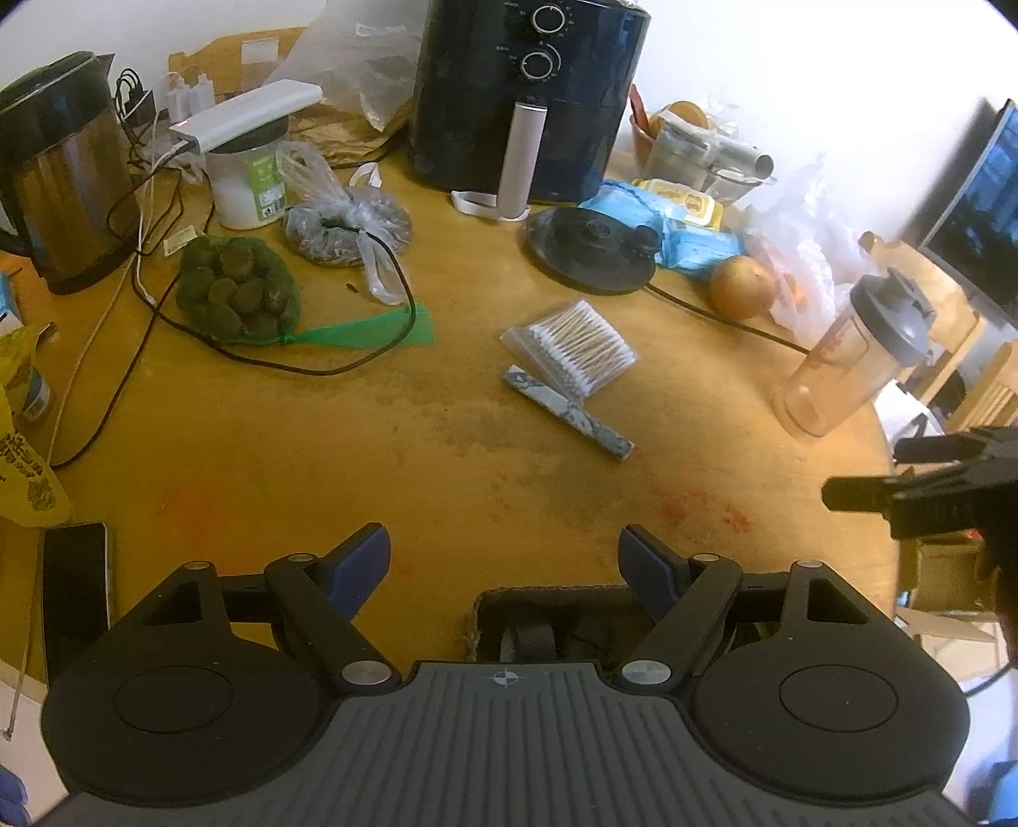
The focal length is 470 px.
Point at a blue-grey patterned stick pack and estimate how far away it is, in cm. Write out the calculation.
Location: (565, 412)
Edge pixels: (507, 371), (630, 454)
Span in the image = √((630 - 507)² + (454 - 371)²) = 148 px
Physical span ≈ 11.8 cm
Distance from the camera = focal length · physical span / span in the image = 470 · 11.8 / 148 = 37.5 cm
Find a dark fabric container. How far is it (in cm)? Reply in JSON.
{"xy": [560, 602], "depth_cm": 23.9}
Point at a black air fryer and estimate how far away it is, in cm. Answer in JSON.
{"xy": [527, 95], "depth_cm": 40.5}
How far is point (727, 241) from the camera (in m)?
0.522
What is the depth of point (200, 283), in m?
0.341
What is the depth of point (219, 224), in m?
0.444
